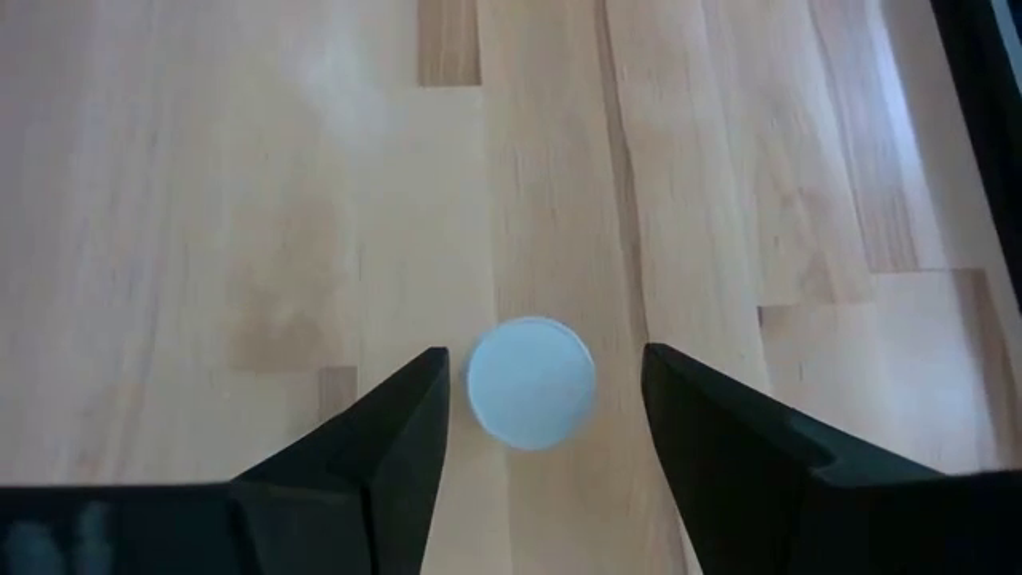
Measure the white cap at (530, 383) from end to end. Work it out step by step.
True size ≈ 2.6 cm
Endpoints: (530, 317), (530, 449)
Size in pixels = 449 − 317 = 132 px
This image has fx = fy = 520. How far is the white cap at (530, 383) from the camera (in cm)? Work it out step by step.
Distance = focal length × true size / size in pixels = 520 × 2.6 / 132 = 10.2 cm
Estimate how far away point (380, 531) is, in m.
0.062
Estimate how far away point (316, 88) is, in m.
0.181
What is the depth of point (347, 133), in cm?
17.8
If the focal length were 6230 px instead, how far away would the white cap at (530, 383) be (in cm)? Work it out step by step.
Distance = focal length × true size / size in pixels = 6230 × 2.6 / 132 = 122.7 cm
